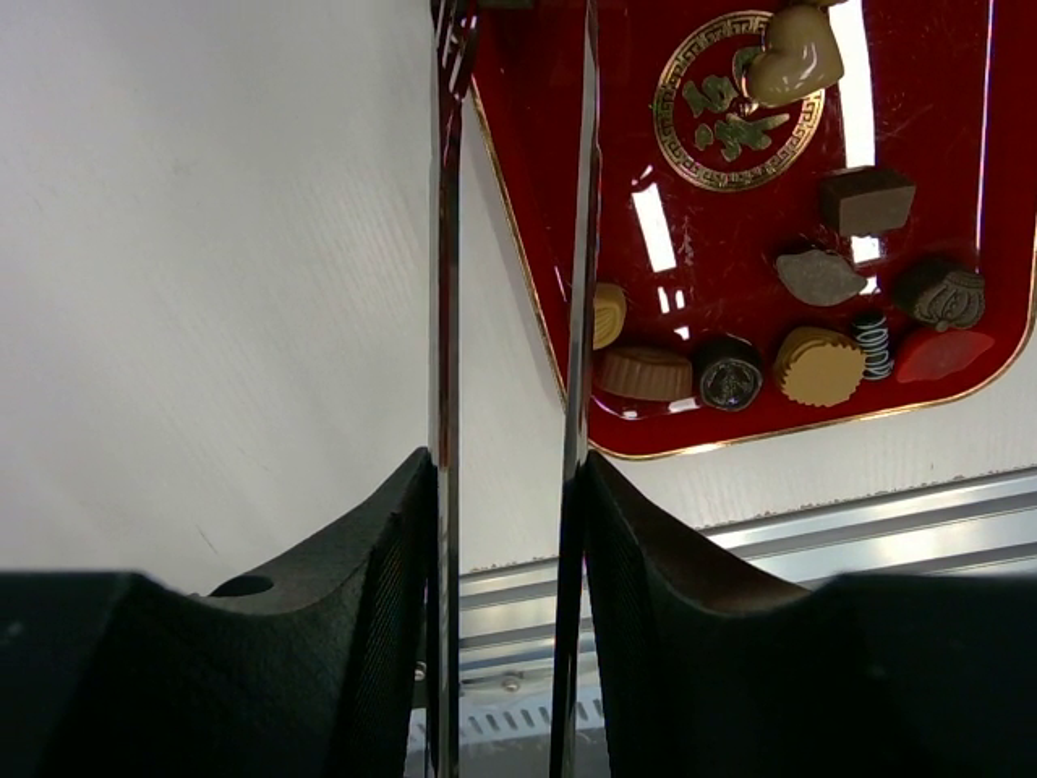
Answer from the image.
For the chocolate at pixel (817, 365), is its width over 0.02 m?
yes

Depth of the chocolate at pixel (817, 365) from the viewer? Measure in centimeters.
It's 23.2 cm away.

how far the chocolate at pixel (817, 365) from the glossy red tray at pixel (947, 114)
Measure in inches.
About 3.6 in apart.

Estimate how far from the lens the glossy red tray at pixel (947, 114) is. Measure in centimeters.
Somewhere near 20.5 cm.

